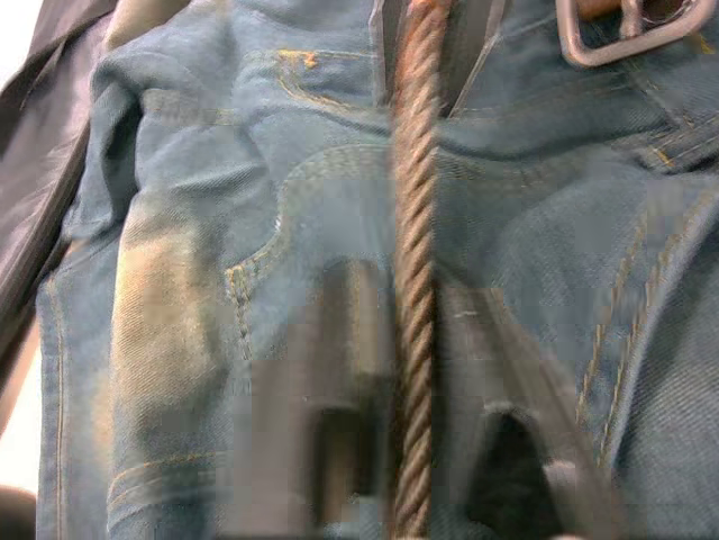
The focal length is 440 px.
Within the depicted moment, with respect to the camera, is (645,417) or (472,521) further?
(645,417)

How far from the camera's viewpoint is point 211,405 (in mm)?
121

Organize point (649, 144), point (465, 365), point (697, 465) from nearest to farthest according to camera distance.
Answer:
1. point (465, 365)
2. point (697, 465)
3. point (649, 144)

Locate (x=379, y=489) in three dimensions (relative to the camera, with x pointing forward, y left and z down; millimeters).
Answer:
(63, -3, 32)

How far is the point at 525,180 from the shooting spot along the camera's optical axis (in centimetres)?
16.0

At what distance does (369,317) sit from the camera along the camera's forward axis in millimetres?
66

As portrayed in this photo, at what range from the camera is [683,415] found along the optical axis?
0.105m

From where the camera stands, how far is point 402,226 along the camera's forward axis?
2.96 inches

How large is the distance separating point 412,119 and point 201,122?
0.131 metres

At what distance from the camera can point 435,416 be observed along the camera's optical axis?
67 millimetres

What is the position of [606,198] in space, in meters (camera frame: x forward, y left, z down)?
(0.142, -0.080, -0.022)

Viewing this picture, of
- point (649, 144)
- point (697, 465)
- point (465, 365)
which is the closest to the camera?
point (465, 365)

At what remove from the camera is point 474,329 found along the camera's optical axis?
2.57 inches

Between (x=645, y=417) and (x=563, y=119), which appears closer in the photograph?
(x=645, y=417)

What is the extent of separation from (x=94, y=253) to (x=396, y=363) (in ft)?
0.543

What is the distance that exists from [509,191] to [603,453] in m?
0.089

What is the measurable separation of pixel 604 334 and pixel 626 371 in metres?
0.010

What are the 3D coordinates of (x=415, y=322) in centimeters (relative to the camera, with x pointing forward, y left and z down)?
(6.9, -0.9, 0.9)

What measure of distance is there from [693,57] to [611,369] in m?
0.114

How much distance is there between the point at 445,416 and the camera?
0.065m

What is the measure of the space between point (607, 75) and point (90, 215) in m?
0.213

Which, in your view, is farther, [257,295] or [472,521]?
[257,295]

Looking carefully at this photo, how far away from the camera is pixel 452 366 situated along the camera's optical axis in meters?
0.064
